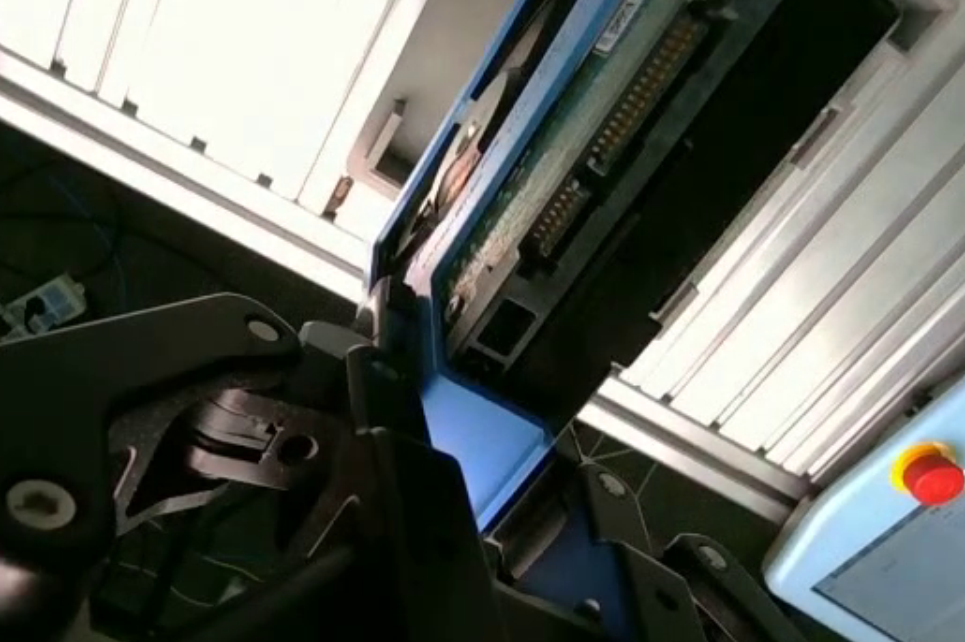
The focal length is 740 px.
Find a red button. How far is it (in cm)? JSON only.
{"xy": [932, 480], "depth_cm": 42.7}
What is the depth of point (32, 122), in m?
0.398
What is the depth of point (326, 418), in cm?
11.2
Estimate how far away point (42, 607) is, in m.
0.066
